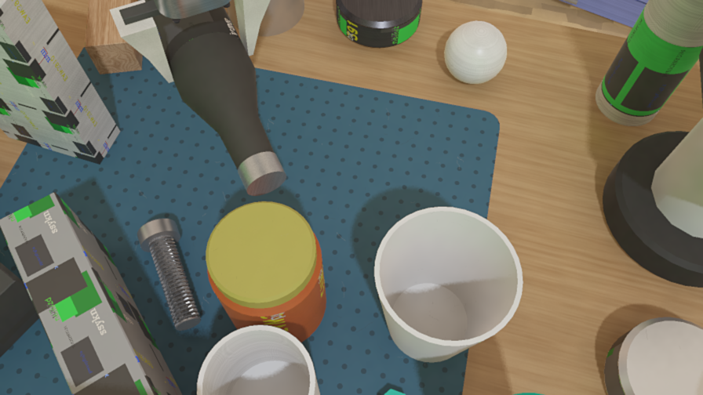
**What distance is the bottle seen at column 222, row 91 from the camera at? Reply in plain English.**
The bottle seen at column 222, row 91 is at a depth of 42.1 centimeters.

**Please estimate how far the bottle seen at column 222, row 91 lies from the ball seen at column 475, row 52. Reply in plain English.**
The straight-line distance between the bottle seen at column 222, row 91 and the ball seen at column 475, row 52 is 23.1 centimeters.

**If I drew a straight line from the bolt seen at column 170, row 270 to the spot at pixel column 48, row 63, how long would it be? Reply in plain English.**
The actual distance between the bolt seen at column 170, row 270 and the spot at pixel column 48, row 63 is close to 17.3 centimeters.

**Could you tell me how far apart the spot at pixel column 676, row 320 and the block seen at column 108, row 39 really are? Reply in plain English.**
Between the spot at pixel column 676, row 320 and the block seen at column 108, row 39, the distance is 52.3 centimeters.

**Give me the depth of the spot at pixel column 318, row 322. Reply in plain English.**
From the look of it, the spot at pixel column 318, row 322 is 44.3 centimeters from the camera.

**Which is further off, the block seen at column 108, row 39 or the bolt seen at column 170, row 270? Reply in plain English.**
Looking at the block seen at column 108, row 39 and the bolt seen at column 170, row 270, the one further back is the block.

